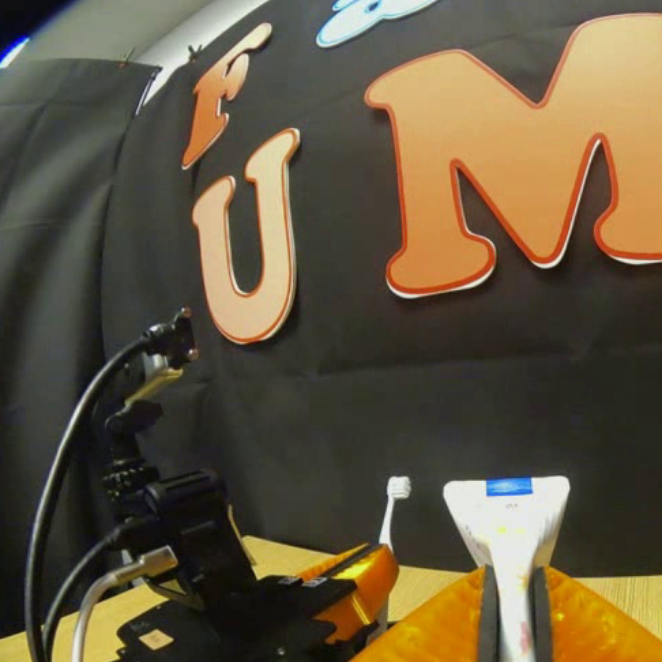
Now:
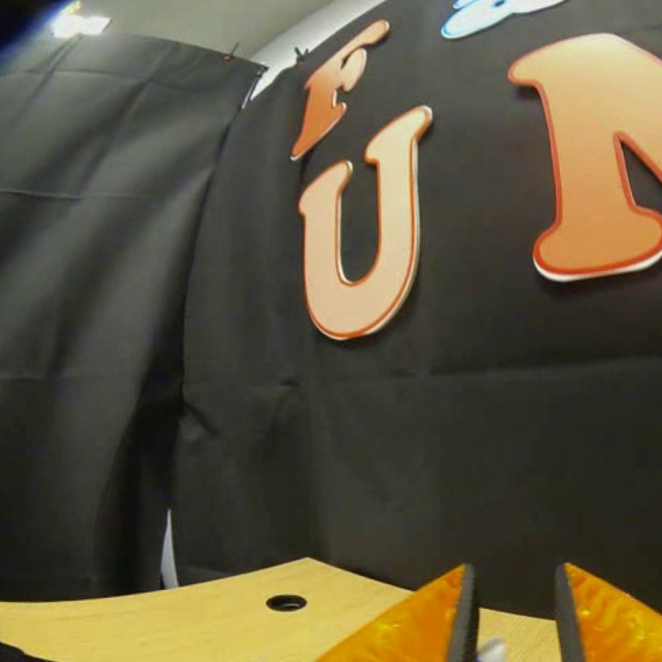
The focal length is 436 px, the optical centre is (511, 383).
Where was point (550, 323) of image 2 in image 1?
[407, 331]
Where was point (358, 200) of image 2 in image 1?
[242, 217]
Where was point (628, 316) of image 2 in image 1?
[464, 325]
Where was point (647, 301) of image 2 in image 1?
[482, 313]
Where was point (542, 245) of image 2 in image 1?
[393, 267]
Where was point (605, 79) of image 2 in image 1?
[448, 102]
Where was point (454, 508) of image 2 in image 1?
[354, 481]
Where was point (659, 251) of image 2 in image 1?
[487, 272]
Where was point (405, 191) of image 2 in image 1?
[280, 212]
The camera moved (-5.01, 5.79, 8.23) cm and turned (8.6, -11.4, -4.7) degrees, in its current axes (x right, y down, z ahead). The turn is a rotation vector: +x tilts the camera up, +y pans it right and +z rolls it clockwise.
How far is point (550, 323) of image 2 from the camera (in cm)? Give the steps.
Same point in image 1: (407, 331)
Lens distortion: too large to triangulate
Depth by eye ~ 35.6 cm
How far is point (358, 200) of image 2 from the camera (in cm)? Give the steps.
Same point in image 1: (242, 217)
Lens distortion: too large to triangulate
Depth by eye ~ 48.6 cm
